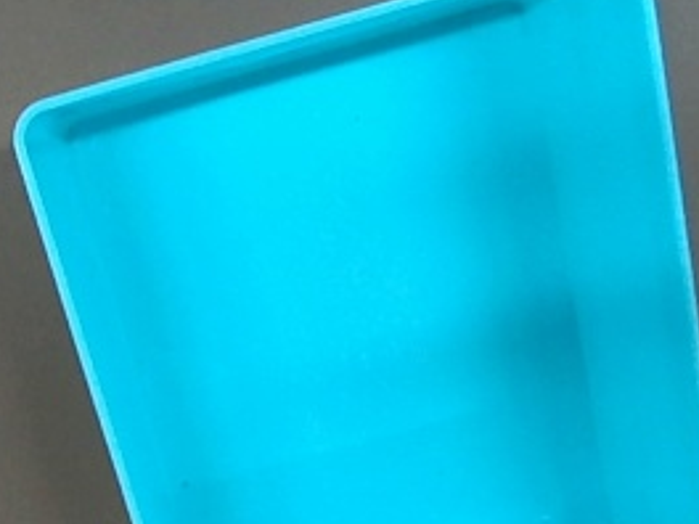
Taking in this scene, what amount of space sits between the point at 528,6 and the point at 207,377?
21.9 centimetres

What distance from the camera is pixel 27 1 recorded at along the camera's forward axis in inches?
17.43

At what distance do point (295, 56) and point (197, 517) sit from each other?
221 millimetres

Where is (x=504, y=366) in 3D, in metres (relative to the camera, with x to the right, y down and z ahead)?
(0.072, 0.051, 0.506)

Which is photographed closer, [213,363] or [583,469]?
[213,363]

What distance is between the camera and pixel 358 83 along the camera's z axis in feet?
1.56

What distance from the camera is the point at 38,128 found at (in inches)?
14.94

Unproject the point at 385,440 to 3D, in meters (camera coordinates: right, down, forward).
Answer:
(0.017, 0.087, 0.501)

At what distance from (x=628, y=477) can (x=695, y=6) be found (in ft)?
0.70

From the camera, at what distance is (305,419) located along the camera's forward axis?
0.49 metres

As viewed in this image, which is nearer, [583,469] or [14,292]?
[14,292]

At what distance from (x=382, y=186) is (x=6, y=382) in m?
0.20

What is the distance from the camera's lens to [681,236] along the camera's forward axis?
0.41 meters

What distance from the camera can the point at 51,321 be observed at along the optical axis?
463mm

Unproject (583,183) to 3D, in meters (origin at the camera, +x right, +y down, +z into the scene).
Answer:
(0.099, -0.033, 0.472)

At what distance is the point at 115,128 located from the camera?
1.499 feet

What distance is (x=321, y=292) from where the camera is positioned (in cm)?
48.5

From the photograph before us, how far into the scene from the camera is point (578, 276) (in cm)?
49.9

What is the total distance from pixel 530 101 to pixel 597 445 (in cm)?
16.9

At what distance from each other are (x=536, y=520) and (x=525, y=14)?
0.24 m
